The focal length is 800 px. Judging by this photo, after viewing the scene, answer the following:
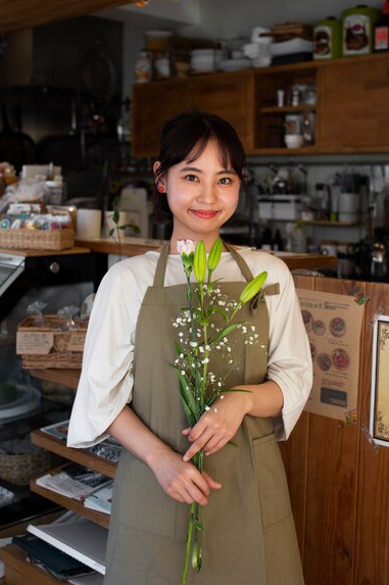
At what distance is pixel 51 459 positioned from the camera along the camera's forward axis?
9.16 ft

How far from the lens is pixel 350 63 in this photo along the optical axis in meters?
5.05

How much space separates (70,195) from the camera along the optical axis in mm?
6367

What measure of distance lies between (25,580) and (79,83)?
462cm

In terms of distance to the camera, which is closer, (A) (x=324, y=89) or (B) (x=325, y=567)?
(B) (x=325, y=567)

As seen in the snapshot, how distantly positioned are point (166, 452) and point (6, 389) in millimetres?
1313

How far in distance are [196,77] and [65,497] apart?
4254mm

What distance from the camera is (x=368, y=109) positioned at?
16.3ft

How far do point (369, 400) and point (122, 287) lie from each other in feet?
2.55

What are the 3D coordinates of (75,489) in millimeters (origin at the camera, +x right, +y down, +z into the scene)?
(-365, 602, 2439)

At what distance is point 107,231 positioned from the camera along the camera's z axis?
10.3ft

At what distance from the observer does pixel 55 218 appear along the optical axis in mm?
2714

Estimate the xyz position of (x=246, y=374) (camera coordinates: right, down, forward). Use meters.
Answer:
(0.11, 0.17, 1.66)

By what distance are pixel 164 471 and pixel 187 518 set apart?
17 cm

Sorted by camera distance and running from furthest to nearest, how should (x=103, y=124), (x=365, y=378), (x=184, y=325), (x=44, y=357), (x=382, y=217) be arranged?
(x=103, y=124), (x=382, y=217), (x=44, y=357), (x=365, y=378), (x=184, y=325)

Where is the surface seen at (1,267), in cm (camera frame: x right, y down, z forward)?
(-65, -8, 269)

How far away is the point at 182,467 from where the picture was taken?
152cm

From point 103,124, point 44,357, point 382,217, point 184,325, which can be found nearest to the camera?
point 184,325

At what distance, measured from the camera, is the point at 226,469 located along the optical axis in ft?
5.43

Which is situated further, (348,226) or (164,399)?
(348,226)

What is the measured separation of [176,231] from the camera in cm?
171

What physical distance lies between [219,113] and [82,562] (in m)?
4.17

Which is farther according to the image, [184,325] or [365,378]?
[365,378]
